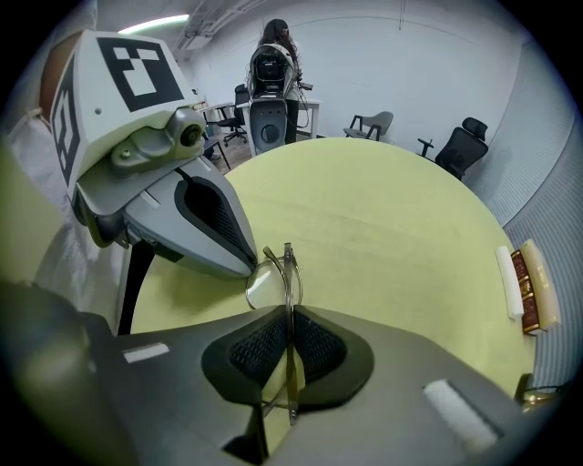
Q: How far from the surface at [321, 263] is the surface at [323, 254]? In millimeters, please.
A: 11 mm
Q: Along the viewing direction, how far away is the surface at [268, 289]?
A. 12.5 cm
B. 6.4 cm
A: A.
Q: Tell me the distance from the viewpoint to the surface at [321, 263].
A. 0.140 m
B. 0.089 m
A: A.
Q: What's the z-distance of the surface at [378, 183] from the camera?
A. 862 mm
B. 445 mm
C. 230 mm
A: C.
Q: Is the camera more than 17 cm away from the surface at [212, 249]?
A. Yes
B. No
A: B.
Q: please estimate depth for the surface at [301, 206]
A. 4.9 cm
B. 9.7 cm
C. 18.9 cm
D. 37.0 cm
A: C.
